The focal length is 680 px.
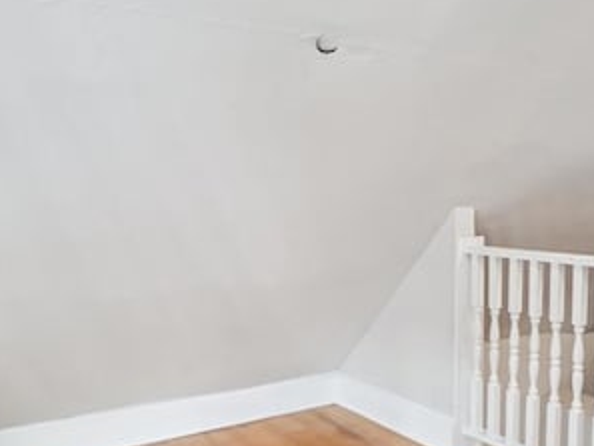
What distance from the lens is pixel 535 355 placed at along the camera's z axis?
2.78 m

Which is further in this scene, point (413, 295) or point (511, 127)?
point (413, 295)

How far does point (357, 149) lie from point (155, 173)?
2.46ft

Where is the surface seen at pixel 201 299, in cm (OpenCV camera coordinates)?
(-40, 32, 302)

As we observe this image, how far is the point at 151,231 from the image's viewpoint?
103 inches

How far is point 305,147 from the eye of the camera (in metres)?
2.50

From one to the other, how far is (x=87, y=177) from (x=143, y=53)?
1.74 feet

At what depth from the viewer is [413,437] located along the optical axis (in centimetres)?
330

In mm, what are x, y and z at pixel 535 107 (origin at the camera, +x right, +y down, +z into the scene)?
(1014, -494, 2768)

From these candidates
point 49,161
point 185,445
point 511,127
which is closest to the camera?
point 49,161

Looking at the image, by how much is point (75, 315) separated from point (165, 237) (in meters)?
0.51

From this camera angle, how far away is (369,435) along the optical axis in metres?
3.39

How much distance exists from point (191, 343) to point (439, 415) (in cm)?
120

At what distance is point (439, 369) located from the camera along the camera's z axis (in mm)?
3211

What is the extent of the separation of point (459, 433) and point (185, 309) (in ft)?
4.42

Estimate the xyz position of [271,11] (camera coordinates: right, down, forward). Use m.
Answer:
(-0.07, -0.63, 1.99)

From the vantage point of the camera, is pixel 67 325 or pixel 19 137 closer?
pixel 19 137

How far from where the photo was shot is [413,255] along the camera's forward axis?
3266 millimetres

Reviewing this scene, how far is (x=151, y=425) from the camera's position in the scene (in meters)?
3.40

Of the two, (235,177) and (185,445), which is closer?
(235,177)

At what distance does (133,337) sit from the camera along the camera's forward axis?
10.0 ft

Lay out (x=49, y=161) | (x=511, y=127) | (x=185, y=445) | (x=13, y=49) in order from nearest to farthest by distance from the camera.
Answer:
1. (x=13, y=49)
2. (x=49, y=161)
3. (x=511, y=127)
4. (x=185, y=445)

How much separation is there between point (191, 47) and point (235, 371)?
195cm
